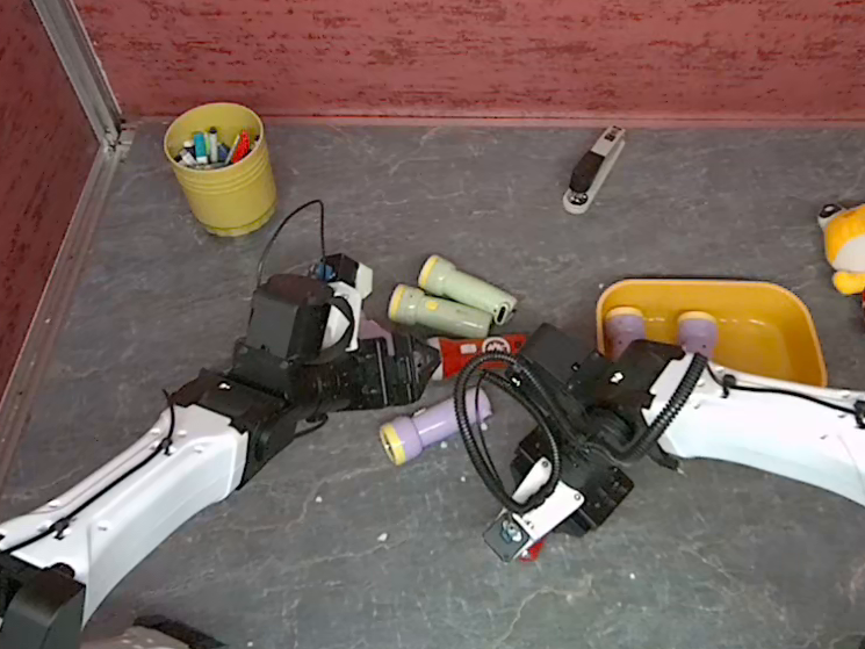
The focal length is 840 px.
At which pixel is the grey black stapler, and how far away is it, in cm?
(588, 177), 111.9 cm
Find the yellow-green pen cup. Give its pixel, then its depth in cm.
(217, 150), 106.4 cm
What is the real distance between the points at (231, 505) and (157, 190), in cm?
46.2
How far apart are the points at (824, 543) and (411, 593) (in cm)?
42.6
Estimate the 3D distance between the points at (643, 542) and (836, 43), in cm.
71.7
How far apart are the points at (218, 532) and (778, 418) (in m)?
0.596
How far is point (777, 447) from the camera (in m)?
0.540
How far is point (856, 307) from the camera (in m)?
1.019
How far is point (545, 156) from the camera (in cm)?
120.4
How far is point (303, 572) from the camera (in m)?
0.839
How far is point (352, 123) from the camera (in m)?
1.248
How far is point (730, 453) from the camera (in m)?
0.576
